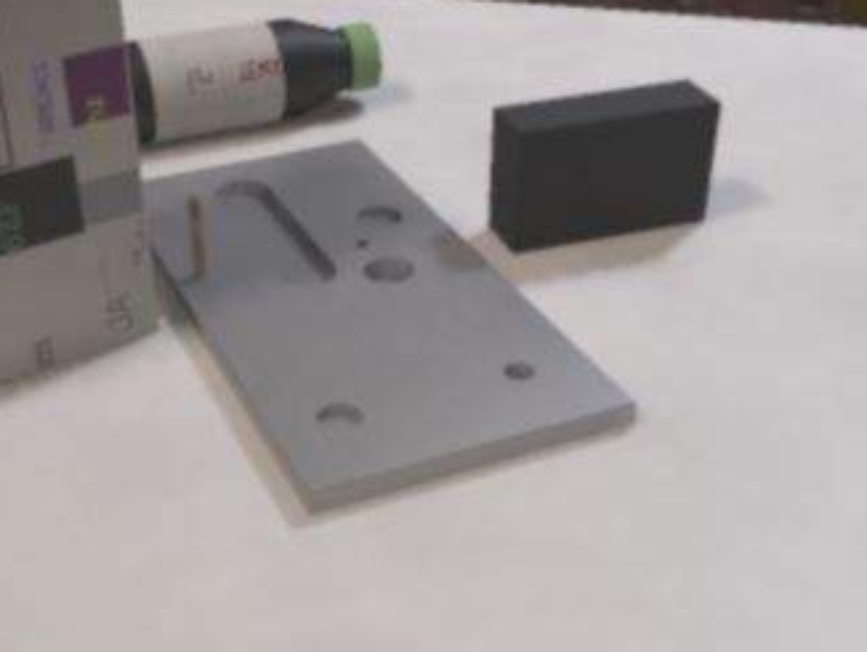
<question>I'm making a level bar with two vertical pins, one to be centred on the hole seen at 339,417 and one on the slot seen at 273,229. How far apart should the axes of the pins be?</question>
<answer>Approximately 12 centimetres</answer>
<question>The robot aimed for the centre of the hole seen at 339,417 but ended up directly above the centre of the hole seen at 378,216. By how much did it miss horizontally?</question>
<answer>Approximately 13 centimetres</answer>
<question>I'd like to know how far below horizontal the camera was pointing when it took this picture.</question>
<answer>Approximately 32°</answer>
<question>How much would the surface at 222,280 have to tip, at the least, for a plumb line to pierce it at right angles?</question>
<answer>Approximately 1°</answer>
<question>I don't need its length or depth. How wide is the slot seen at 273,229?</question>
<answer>Approximately 2 centimetres</answer>
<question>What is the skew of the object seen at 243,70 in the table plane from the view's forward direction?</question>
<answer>Approximately 65°</answer>
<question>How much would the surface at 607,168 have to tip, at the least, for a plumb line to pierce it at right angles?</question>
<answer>Approximately 90°</answer>
